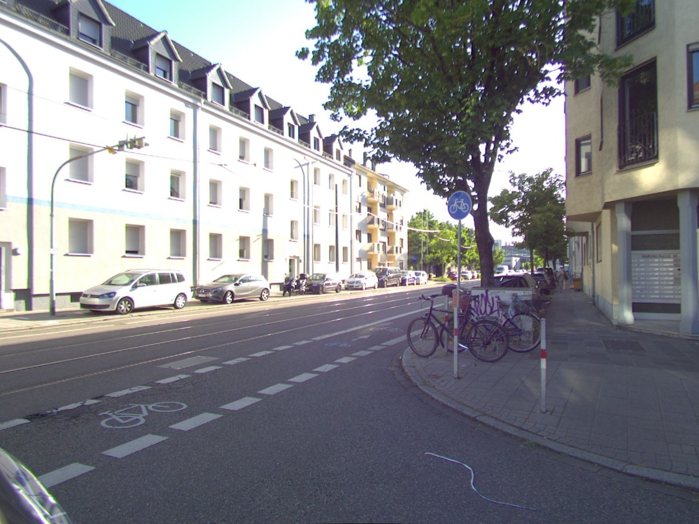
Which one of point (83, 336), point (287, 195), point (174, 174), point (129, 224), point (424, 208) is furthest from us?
point (424, 208)

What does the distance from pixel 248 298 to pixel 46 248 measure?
9.02 metres

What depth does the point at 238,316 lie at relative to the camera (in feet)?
45.8

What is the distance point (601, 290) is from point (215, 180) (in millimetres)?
21259

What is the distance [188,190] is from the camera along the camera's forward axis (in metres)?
24.1

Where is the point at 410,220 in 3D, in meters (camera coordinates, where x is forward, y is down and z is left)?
(63.78, -5.90, -9.04)

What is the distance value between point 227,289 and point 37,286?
7442 millimetres

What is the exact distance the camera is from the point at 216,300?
862 inches

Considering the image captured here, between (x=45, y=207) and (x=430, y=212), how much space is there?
193 ft

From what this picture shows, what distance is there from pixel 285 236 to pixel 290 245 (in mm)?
915

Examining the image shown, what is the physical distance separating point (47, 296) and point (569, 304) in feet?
66.1

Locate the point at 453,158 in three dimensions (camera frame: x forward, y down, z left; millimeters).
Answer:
(9767, -2283, -2358)

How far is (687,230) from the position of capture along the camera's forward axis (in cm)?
1024

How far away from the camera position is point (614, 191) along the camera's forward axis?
31.6 feet

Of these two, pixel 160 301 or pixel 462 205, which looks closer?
pixel 462 205

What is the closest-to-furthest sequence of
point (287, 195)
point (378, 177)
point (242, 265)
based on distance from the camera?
1. point (242, 265)
2. point (287, 195)
3. point (378, 177)

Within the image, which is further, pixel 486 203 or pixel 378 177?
pixel 378 177

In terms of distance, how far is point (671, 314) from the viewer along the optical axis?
10316 millimetres

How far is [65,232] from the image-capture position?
60.3ft

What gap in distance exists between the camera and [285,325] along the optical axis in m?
11.7

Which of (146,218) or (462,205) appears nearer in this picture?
(462,205)

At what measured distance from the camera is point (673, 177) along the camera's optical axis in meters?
8.30

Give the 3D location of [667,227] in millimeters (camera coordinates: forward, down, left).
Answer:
(10439, -819, -7843)
